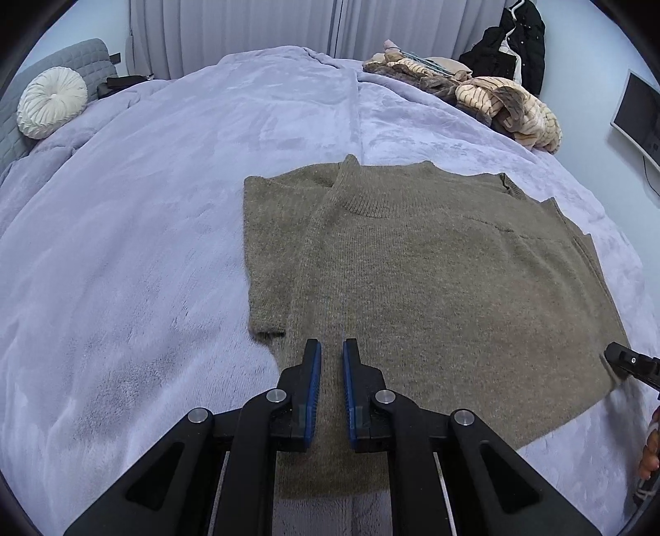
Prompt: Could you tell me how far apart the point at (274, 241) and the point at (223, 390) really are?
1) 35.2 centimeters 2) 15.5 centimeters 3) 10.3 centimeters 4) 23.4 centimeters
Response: 3)

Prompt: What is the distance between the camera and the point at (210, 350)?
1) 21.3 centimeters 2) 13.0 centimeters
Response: 2)

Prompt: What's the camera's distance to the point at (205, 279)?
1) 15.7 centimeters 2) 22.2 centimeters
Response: 1)

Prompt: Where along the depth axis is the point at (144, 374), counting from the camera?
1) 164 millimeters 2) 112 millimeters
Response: 2)

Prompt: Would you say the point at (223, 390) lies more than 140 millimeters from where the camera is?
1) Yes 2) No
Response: 2)

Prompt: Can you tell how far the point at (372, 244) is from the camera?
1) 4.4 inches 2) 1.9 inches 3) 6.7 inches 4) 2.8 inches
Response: 3)

